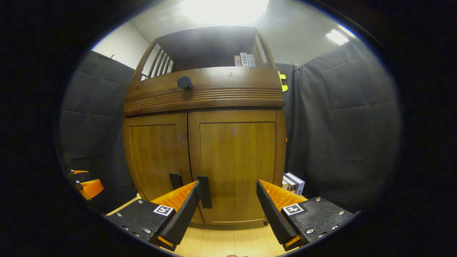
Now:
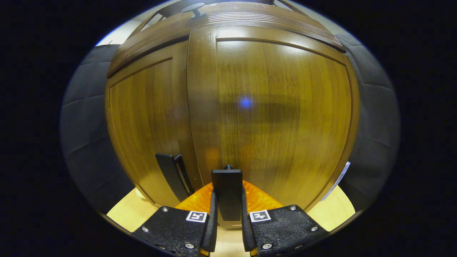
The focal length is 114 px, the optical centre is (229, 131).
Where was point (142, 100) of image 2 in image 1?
[161, 143]
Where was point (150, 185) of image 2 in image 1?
[153, 194]
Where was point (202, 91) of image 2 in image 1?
[195, 146]
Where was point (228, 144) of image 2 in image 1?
[206, 169]
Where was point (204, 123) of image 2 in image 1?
[195, 159]
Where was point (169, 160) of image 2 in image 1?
[177, 175]
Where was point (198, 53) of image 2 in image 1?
[193, 126]
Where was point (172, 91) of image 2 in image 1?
[180, 143]
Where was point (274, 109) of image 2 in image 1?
[225, 155]
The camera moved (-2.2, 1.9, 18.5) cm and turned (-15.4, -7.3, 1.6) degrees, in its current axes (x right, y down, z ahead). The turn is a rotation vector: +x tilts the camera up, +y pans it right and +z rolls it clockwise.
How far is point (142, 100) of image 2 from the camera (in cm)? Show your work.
In image 1: (161, 143)
Lens distortion: too large to triangulate
Depth: about 14.0 cm
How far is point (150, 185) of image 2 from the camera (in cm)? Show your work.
In image 1: (153, 194)
Lens distortion: too large to triangulate
Depth: about 21.8 cm
